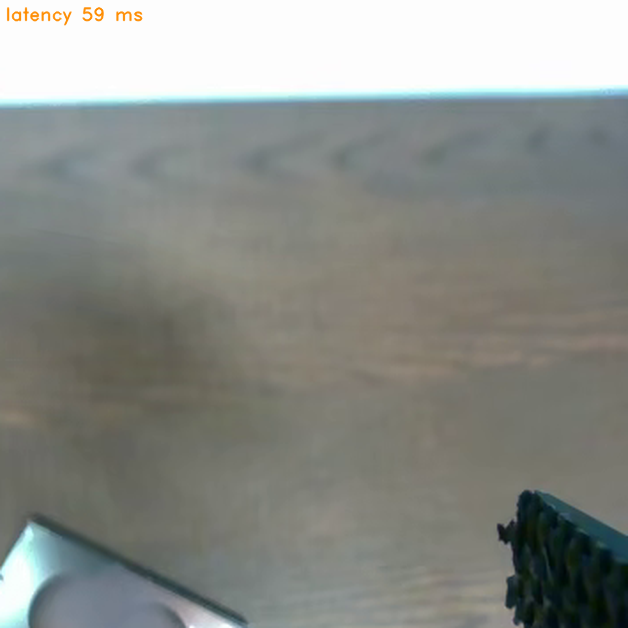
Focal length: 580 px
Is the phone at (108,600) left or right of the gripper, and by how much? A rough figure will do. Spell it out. Eighty-one millimetres to the left.
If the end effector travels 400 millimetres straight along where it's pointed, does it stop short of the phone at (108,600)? Nope.
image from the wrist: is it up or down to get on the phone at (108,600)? Down.
